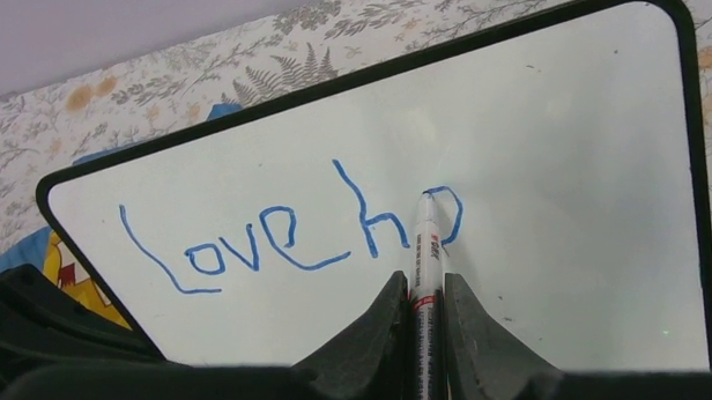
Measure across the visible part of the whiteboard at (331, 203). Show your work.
Actual span ≈ 29.5 cm
Endpoints: (52, 224), (704, 175)
Span in pixels = √((704 − 52)² + (224 − 175)²) = 654 px
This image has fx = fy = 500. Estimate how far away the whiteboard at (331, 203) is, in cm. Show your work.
Distance from the camera = focal length × actual span ÷ span in pixels = 500 × 29.5 ÷ 654 = 22.6 cm
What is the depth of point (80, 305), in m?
0.29
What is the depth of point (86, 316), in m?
0.29
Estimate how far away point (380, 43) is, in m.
0.47
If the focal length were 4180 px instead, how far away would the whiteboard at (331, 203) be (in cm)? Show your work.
Distance from the camera = focal length × actual span ÷ span in pixels = 4180 × 29.5 ÷ 654 = 188.5 cm
